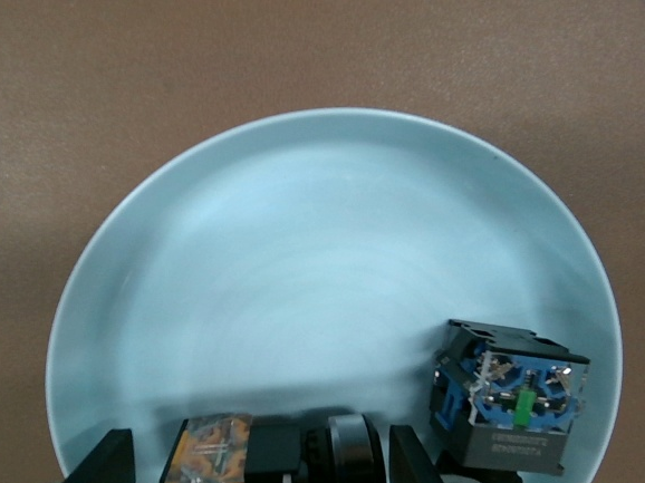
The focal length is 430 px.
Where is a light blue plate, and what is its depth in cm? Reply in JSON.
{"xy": [286, 270], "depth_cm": 14.5}
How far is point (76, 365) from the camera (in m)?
0.139
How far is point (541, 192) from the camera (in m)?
0.125
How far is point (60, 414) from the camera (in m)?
0.137
